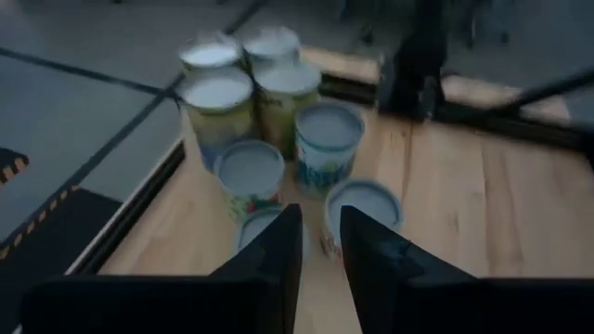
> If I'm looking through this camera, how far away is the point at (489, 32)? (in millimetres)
The depth is 2563 millimetres.
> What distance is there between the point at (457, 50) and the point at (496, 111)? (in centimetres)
About 213.4 centimetres, straight-line.
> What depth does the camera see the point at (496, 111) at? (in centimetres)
Estimated at 59.2 centimetres.
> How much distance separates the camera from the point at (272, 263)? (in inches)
The camera is 2.5 inches from the point at (272, 263).
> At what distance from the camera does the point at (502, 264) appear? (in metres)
0.435 metres from the camera.
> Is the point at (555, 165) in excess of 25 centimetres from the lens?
Yes.
